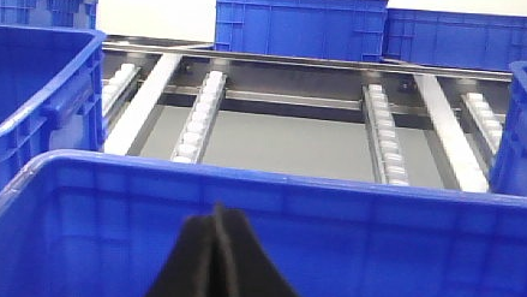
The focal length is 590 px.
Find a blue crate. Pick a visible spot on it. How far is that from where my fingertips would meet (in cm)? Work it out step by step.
Where the fingertips would meet: pixel (214, 257), depth ≈ 11.7 cm
Blue crate: pixel (300, 25), depth ≈ 142.2 cm
Forward = object depth - fingertip depth = 142.2 - 11.7 = 130.5 cm
Right of the fingertips ≈ 21.6 cm
Down from the fingertips ≈ -20.4 cm
Straight-line distance = √(forward² + right² + down²) = √(130.5² + 21.6² + (-20.4)²) = 133.8 cm
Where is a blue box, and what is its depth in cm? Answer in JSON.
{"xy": [468, 284], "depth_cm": 47.6}
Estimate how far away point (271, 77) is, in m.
1.111
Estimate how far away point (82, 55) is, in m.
0.707
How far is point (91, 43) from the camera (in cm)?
74.7
